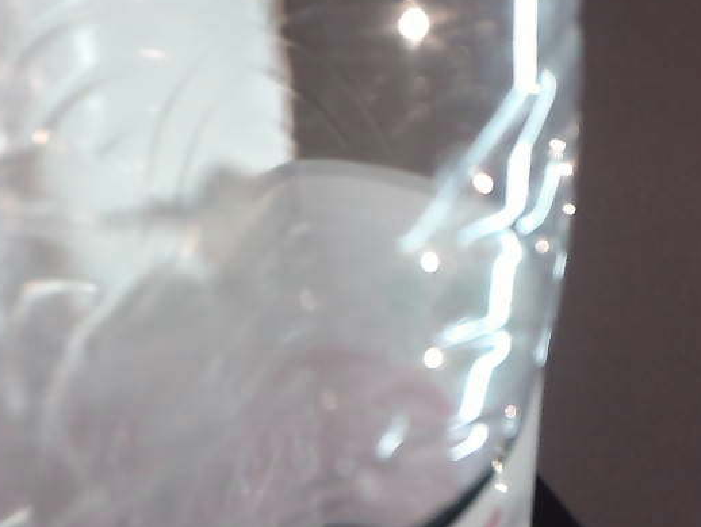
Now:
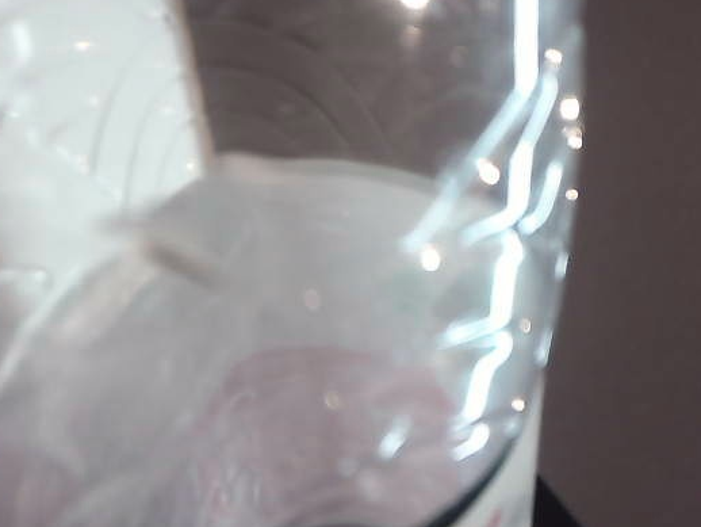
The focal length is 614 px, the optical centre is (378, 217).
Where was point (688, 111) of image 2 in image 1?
[695, 178]
